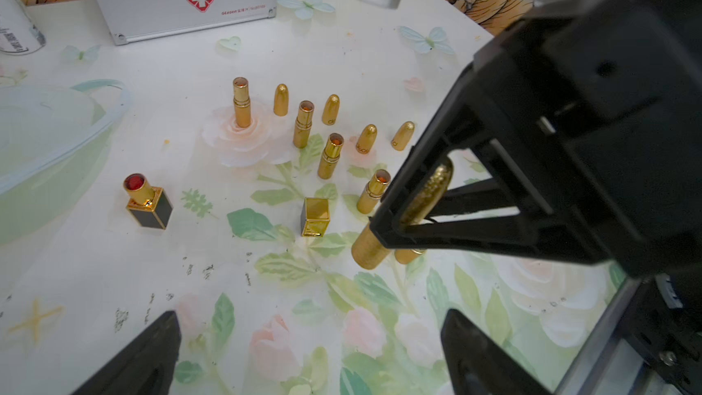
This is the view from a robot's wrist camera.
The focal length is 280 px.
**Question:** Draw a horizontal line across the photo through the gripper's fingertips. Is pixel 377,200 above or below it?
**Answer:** above

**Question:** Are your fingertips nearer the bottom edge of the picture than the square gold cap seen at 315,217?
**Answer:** yes

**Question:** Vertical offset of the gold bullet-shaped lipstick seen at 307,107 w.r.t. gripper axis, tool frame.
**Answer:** up by 0.009m

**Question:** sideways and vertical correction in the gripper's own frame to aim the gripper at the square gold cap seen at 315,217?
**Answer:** right by 0.001m, then down by 0.066m

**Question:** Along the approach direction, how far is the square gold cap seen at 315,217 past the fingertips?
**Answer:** roughly 0.151m

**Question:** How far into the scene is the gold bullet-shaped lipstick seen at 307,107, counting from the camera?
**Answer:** roughly 0.306m

